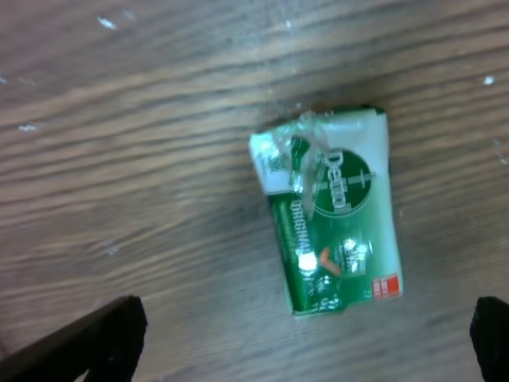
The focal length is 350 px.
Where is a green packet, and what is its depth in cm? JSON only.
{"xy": [321, 155], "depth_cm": 13.6}
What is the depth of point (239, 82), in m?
0.15
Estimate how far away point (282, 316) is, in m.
0.19
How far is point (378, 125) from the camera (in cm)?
13.5
